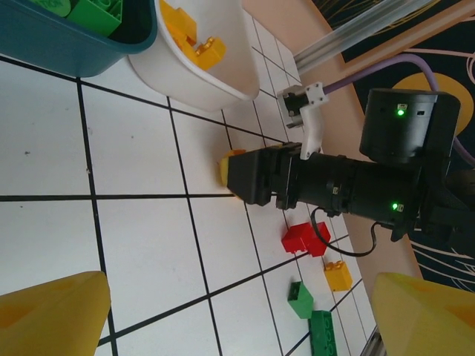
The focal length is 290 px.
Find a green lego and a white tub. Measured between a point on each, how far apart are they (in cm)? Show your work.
Green lego: pixel (300, 300), depth ≈ 39.1 cm
White tub: pixel (238, 70), depth ≈ 38.7 cm
Gap in the image plane ≈ 31.7 cm
Depth gap = 39.1 - 38.7 = 0.4 cm
Total distance = √(gap in the image plane² + depth gap²) = √(31.7² + 0.4²) = 31.7 cm
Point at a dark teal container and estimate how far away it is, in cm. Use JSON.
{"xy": [37, 37], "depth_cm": 18.2}
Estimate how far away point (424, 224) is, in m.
0.244
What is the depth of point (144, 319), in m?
0.223
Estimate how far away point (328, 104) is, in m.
0.775
